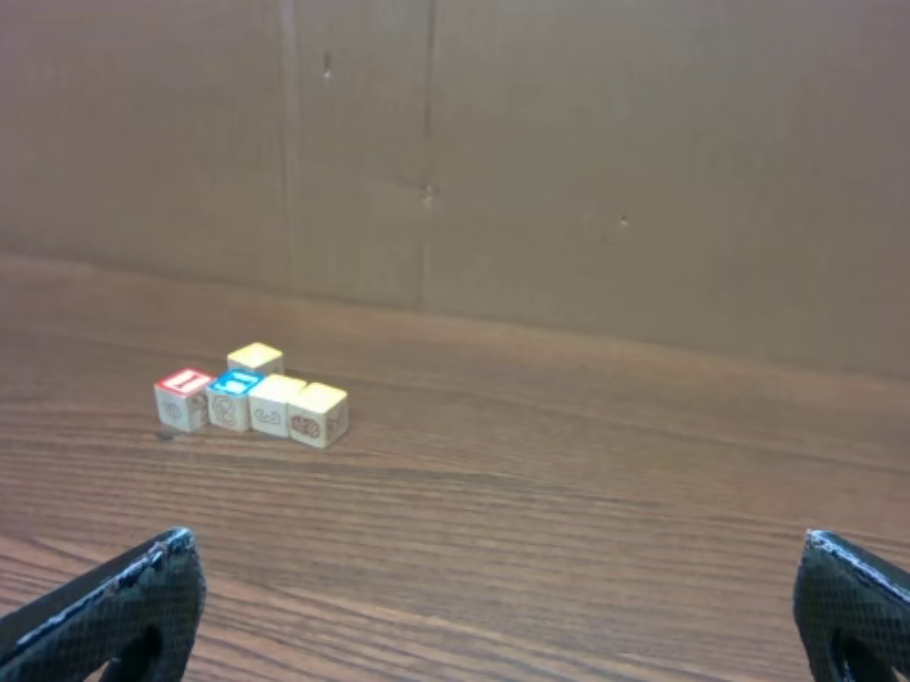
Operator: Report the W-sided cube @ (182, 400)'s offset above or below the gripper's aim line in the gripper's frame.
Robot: 5.5 in down
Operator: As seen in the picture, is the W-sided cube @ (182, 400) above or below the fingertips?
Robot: above
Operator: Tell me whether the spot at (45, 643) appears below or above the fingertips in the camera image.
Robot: below
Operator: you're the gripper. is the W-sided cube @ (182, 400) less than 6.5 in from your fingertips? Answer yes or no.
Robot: no
